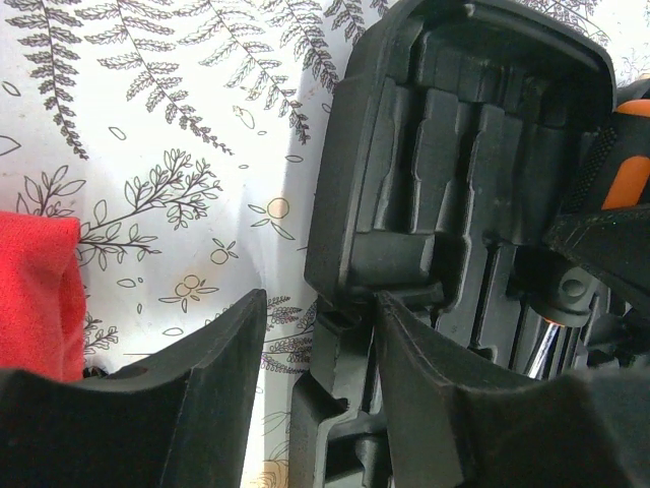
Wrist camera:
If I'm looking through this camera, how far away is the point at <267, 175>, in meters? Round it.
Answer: 0.14
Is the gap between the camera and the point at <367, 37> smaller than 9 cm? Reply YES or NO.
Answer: NO
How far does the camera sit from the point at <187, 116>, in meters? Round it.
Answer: 0.12
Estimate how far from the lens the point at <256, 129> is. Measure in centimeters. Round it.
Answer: 14
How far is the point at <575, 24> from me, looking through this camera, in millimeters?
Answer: 206
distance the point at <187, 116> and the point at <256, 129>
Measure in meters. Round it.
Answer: 0.02
